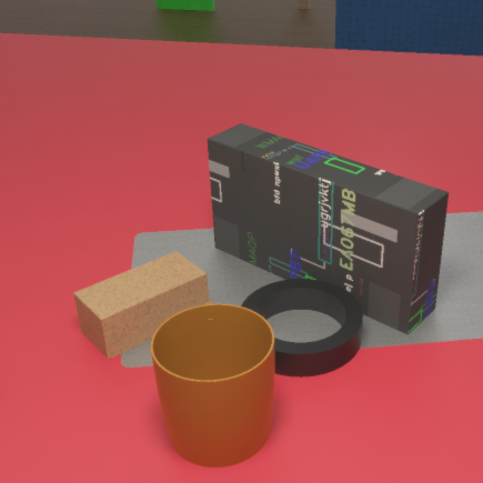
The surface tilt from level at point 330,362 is 90°.
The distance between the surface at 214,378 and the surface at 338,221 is 17 cm.
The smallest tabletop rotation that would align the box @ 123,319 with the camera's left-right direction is 37°.
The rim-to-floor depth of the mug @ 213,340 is 8 cm.
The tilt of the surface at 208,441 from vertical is 4°.
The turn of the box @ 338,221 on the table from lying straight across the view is 42°.
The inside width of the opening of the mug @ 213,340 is 8 cm.
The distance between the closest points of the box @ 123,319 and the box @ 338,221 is 7 cm.
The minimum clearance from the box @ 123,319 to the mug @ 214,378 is 6 cm.
